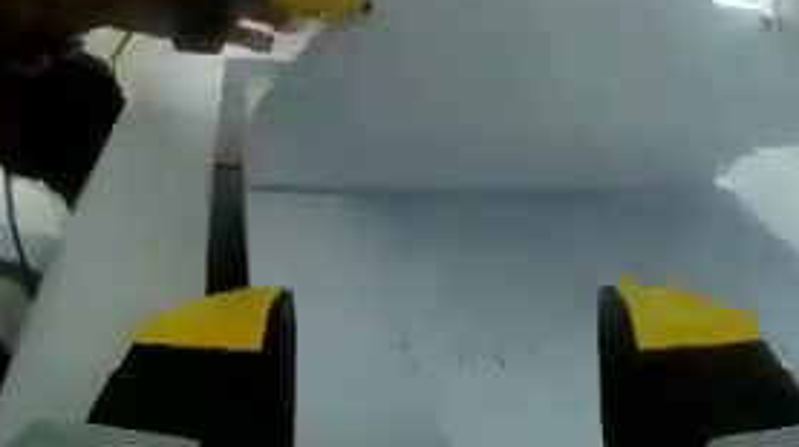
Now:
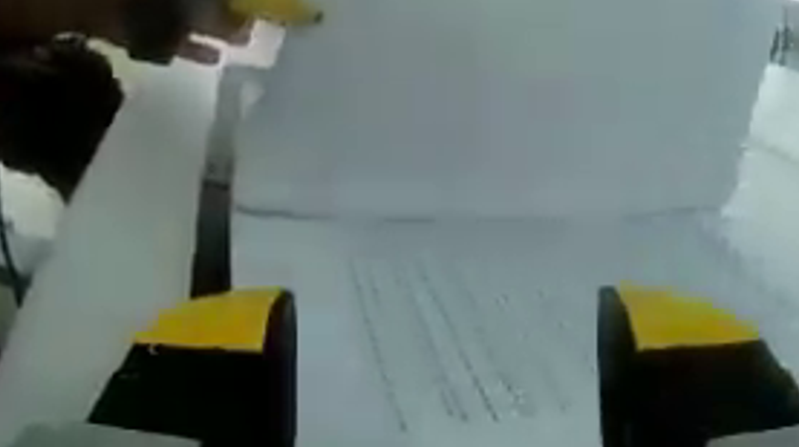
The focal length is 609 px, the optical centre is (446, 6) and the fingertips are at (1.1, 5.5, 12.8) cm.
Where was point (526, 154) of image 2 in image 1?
[530, 128]
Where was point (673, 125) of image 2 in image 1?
[671, 101]
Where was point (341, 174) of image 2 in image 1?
[355, 154]
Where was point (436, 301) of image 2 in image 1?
[448, 265]
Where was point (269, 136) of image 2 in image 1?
[282, 125]
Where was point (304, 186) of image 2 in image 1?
[319, 166]
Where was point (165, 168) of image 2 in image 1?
[171, 168]
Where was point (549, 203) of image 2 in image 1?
[557, 177]
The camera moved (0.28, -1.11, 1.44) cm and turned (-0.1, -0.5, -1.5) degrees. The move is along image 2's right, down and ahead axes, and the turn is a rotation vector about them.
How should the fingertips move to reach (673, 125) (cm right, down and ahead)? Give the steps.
Same point in image 1: (671, 101)
Lens distortion: too large to triangulate
Depth ≈ 33.1 cm
Right of the camera ≈ 13.2 cm
Down from the camera ≈ 6.9 cm
From the fingertips = (right, down, depth) - fingertips = (13.2, 6.9, 33.1) - (1.1, 5.5, 12.8) = (12.1, 1.4, 20.3) cm
Would the fingertips close on that exact spot? no
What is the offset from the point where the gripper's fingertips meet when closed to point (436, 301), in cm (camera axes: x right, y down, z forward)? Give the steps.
Same point in image 1: (448, 265)
Lens distortion: too large to triangulate
Depth ≈ 22.7 cm
Right of the camera ≈ -0.4 cm
Down from the camera ≈ 12.0 cm
From the fingertips = (right, down, depth) - fingertips = (-0.4, 12.0, 22.7) - (1.1, 5.5, 12.8) = (-1.5, 6.5, 9.9) cm
Would the fingertips close on that exact spot? no
